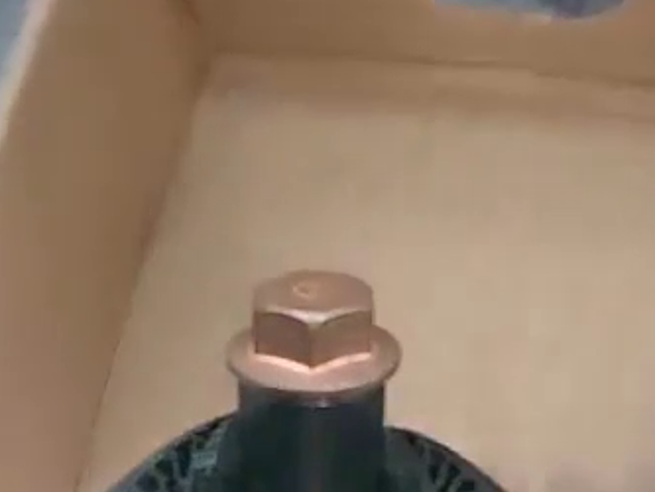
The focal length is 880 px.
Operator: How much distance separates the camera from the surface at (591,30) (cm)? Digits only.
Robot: 21.5
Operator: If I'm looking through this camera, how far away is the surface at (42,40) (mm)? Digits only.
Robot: 199
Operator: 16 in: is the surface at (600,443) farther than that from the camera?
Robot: No.
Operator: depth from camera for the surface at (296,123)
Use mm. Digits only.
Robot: 253
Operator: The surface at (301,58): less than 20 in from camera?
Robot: Yes.
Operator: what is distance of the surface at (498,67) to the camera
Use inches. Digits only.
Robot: 9.4
